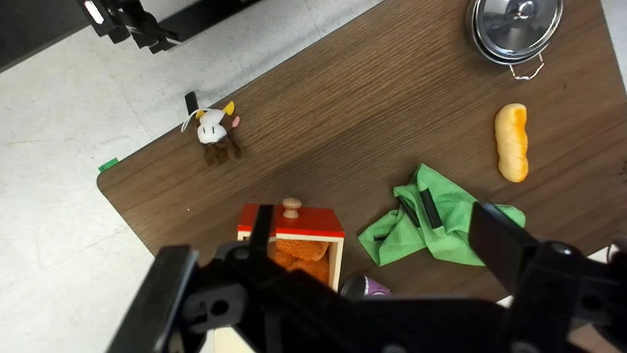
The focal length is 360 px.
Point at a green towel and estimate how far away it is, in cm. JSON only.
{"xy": [445, 239], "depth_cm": 49.1}
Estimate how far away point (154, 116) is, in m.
1.137
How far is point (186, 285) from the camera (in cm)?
9.8
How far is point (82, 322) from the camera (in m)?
1.324
